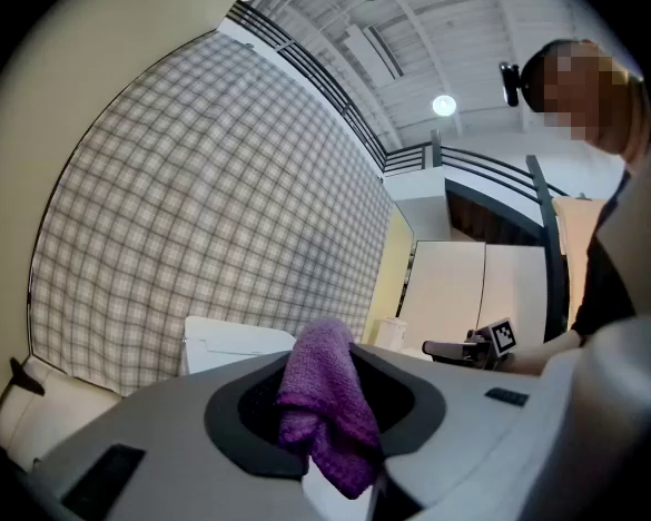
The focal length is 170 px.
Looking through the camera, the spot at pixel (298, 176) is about 79.5 cm away.
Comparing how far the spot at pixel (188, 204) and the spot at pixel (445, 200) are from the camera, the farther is the spot at pixel (445, 200).
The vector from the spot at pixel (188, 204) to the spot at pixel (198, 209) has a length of 4.1 cm.
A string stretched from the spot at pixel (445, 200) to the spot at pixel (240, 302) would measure 278.2 cm.
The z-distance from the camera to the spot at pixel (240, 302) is 63.5 cm.
